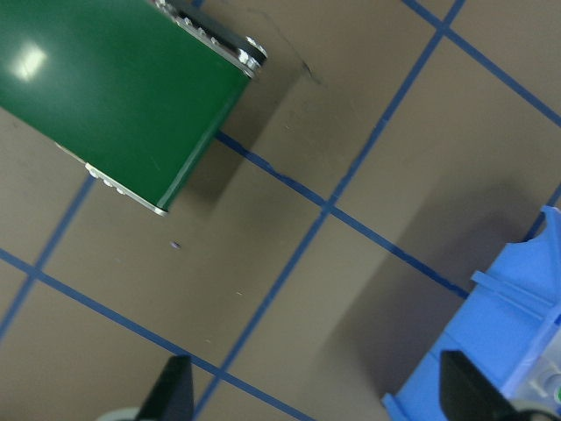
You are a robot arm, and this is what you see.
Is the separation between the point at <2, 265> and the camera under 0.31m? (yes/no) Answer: no
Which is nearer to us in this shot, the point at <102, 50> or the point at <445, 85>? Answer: the point at <102, 50>
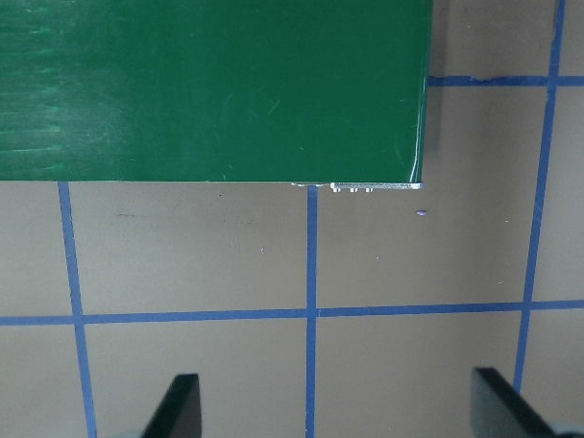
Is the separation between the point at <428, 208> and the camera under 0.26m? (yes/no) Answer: no
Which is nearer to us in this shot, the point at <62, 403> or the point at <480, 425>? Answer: the point at <480, 425>
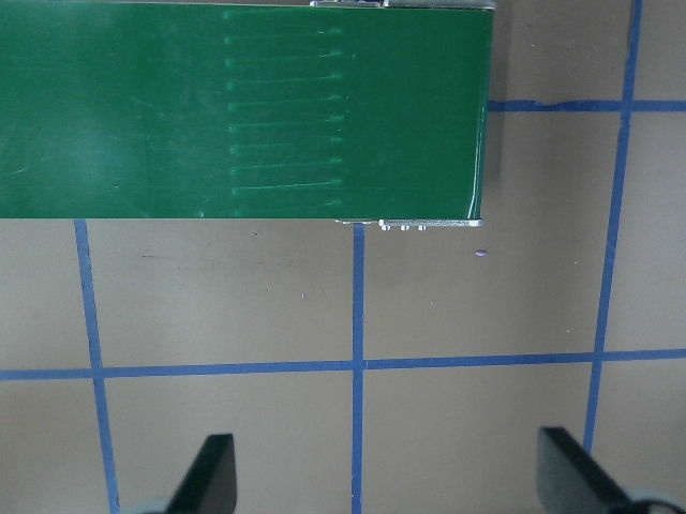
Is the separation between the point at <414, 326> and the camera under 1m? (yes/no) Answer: yes
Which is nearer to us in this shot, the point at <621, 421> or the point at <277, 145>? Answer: the point at <277, 145>
